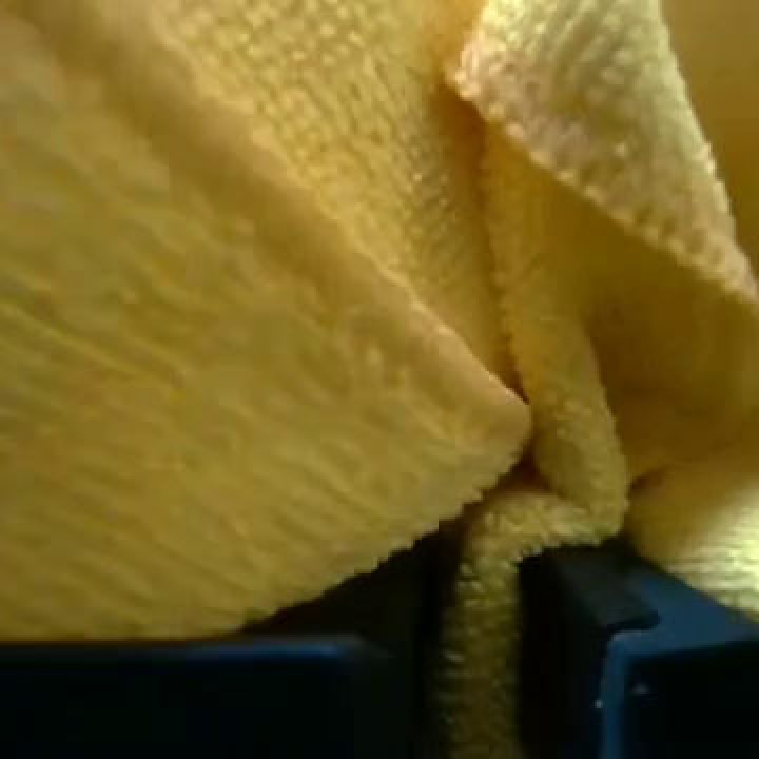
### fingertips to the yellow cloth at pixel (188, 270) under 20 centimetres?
yep

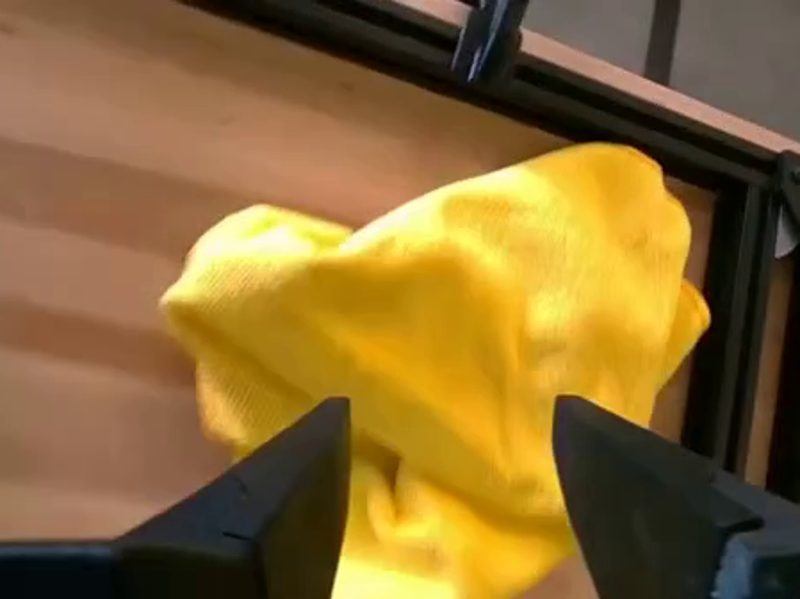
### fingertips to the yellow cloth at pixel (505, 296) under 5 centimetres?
nope

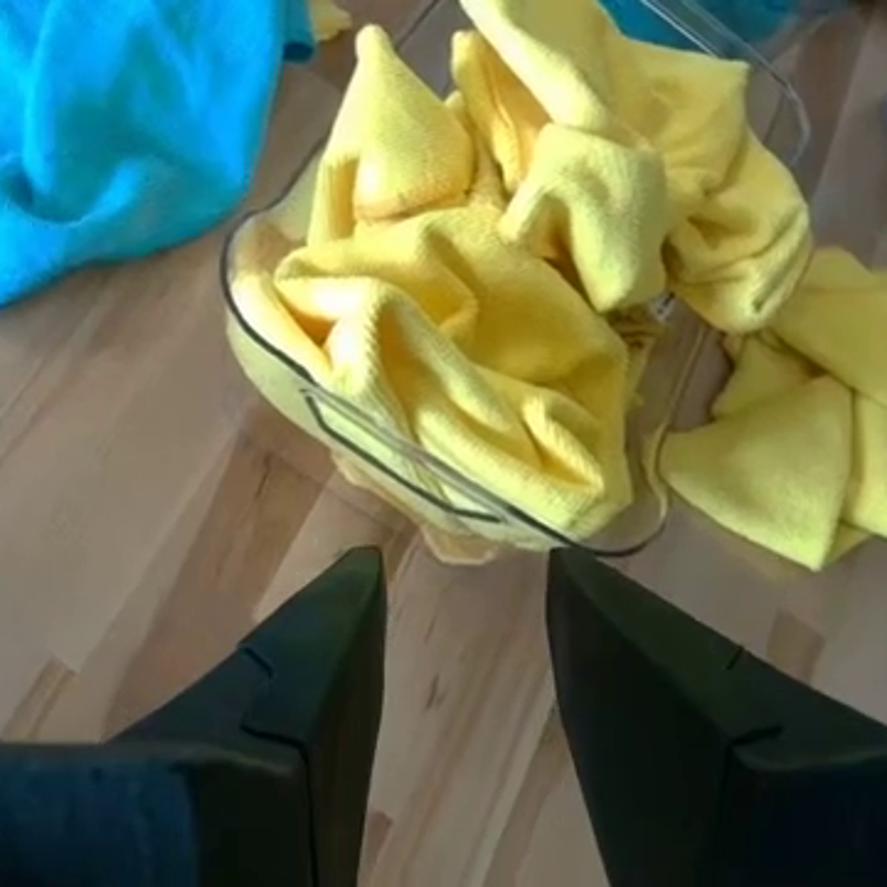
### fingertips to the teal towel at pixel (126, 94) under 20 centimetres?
nope

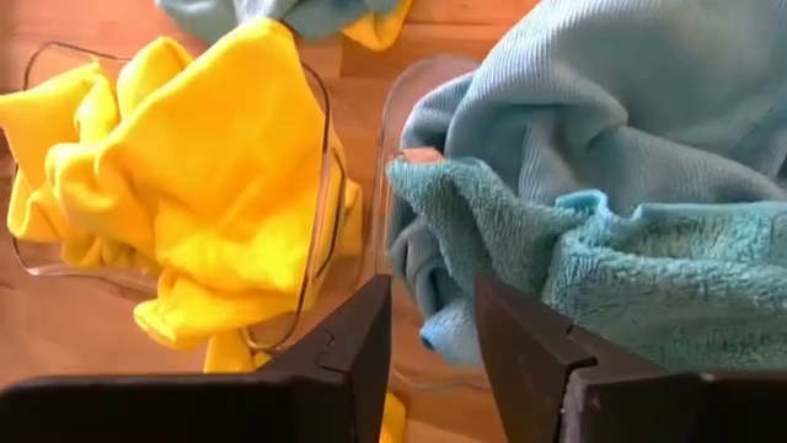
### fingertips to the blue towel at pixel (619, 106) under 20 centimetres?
yep

